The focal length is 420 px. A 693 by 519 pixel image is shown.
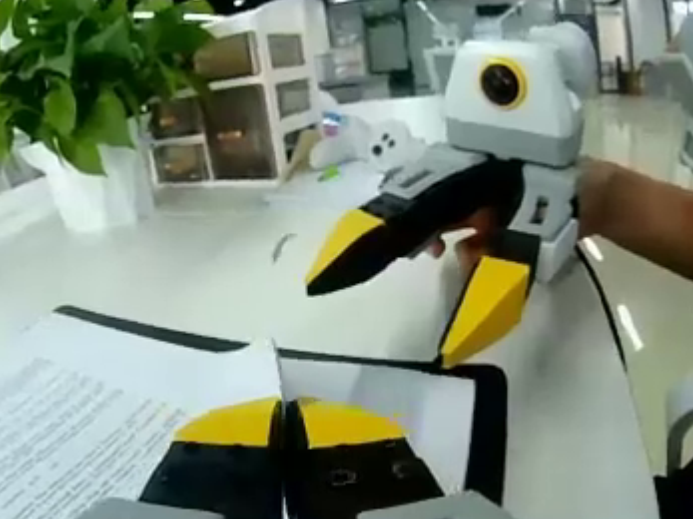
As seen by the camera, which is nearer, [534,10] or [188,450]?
[188,450]

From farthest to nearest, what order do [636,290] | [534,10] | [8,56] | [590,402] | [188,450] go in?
[534,10] → [8,56] → [636,290] → [590,402] → [188,450]

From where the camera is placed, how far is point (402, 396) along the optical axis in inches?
7.22

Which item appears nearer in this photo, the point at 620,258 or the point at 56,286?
the point at 620,258

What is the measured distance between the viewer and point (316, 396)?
0.621 feet

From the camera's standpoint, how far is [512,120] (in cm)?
20.2

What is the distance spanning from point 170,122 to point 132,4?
224 millimetres

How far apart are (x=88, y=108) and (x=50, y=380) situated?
26.7cm

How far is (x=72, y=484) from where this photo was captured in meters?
0.134

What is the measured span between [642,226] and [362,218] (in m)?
0.212

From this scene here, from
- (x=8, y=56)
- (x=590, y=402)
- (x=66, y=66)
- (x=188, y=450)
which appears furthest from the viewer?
(x=8, y=56)

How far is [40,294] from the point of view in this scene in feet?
1.006

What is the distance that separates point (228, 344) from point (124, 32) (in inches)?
11.86

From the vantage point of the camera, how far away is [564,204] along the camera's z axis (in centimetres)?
18.5

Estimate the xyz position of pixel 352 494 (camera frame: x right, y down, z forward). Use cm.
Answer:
(0.3, 4.3, 6.9)

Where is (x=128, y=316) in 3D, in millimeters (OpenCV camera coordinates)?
(-152, 45, 271)

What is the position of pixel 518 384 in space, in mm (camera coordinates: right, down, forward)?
(84, 62, 188)

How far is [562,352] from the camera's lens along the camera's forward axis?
201mm

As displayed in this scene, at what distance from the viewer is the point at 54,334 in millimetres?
245

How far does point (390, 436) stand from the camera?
0.285ft

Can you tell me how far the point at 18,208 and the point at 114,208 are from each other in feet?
1.268

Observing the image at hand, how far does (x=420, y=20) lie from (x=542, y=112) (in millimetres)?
5649
